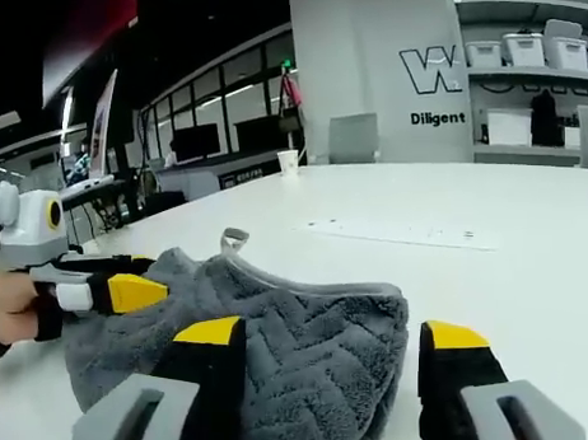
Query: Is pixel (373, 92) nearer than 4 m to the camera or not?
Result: yes
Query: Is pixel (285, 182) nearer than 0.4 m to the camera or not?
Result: no
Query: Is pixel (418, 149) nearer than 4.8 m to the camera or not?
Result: yes
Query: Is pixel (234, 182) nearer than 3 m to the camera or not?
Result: yes
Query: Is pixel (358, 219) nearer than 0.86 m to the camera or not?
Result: yes
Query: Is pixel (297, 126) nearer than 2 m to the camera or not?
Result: no
